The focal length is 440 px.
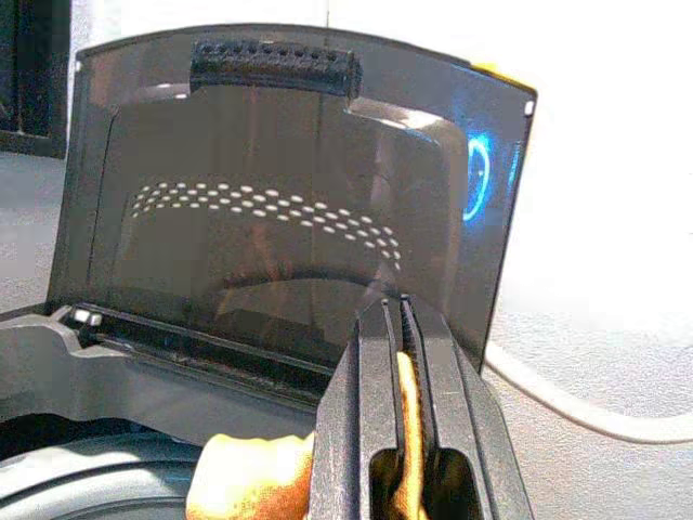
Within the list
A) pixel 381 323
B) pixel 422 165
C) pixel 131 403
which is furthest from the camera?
pixel 131 403

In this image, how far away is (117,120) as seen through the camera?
16.53 inches

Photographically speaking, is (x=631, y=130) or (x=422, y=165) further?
(x=631, y=130)

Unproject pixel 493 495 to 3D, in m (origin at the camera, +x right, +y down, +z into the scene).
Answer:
(0.021, 0.035, 0.062)

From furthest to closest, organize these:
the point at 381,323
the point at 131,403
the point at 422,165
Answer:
the point at 131,403, the point at 422,165, the point at 381,323

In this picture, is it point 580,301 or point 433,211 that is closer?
point 433,211

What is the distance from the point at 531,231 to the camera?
0.467 metres

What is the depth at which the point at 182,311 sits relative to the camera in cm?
41.7

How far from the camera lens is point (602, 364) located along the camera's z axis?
46.0 centimetres

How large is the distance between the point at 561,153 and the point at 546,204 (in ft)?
0.178

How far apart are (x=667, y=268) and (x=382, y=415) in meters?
0.485

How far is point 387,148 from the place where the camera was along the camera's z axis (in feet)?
1.117

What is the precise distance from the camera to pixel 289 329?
1.261ft

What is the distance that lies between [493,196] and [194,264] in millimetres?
271

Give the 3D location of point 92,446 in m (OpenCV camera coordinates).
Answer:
(-0.249, 0.190, 0.427)

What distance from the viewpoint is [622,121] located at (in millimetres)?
439

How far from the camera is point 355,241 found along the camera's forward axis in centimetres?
35.7

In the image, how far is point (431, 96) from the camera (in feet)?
1.068

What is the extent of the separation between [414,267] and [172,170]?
24.1 centimetres

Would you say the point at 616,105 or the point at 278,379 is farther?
the point at 616,105

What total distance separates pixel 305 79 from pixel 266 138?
0.058 m

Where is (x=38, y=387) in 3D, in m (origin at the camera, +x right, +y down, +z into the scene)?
(-0.284, 0.124, 0.402)

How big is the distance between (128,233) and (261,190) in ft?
0.493
